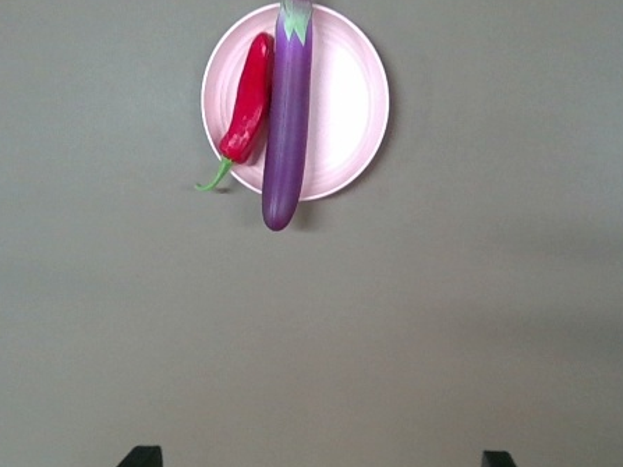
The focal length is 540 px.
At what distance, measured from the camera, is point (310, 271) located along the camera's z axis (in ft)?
2.028

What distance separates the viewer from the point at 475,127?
0.566m

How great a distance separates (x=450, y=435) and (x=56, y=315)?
502 mm

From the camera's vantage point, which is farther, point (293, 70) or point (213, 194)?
point (213, 194)

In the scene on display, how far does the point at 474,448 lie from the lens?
60.5 cm

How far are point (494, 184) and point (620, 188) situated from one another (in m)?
0.131

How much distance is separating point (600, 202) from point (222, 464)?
0.542 meters

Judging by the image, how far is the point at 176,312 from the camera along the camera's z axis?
0.655 meters

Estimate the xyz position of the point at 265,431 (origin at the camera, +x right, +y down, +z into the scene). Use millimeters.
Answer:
(-56, 244, 652)

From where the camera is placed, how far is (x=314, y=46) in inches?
22.85

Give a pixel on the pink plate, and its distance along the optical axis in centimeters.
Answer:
(353, 91), 57.8 centimeters

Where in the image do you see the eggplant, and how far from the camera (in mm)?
(286, 105), 540 mm

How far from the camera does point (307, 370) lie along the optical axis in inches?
24.90

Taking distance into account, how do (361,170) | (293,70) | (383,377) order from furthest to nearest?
1. (383,377)
2. (361,170)
3. (293,70)

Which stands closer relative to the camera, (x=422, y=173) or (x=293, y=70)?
(x=293, y=70)

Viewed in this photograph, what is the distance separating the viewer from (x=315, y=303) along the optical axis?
2.038 ft

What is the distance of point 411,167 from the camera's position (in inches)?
22.97

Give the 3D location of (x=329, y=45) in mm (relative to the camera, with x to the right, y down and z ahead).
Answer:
(20, -194, 576)

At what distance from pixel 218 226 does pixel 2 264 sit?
28.1 centimetres
